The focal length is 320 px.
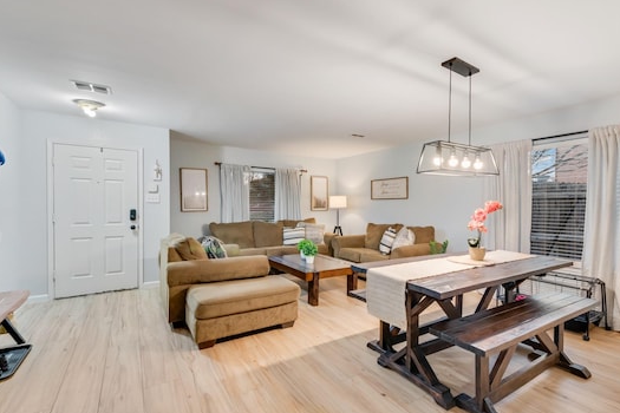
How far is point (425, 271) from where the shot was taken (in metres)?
2.29

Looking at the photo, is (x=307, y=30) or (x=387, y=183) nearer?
(x=307, y=30)

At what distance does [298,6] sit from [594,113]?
3.31m

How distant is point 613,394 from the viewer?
1.92m

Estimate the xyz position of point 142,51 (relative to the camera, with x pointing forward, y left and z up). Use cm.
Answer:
(230, 117, 110)

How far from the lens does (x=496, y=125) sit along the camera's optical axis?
4.00 meters

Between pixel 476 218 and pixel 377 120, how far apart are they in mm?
1911

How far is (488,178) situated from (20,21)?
452 cm

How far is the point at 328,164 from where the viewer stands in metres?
7.15

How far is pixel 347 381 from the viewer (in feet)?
7.18

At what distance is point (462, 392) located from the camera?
2.05 metres

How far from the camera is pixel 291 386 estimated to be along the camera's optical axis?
216cm

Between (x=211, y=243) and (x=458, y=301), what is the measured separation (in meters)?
2.70

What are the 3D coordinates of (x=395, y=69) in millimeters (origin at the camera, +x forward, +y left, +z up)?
(2449, -685, 1095)

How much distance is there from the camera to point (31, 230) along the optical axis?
3987mm

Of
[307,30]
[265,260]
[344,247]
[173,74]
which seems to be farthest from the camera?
[344,247]

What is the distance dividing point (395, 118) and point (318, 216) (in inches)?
140

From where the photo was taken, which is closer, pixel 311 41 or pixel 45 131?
pixel 311 41

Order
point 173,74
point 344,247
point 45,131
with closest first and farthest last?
point 173,74 < point 45,131 < point 344,247

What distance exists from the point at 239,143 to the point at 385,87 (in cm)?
339

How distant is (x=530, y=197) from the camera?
3564 millimetres

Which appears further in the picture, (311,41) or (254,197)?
(254,197)

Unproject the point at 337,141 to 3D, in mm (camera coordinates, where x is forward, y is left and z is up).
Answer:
(5257, -477, 1101)
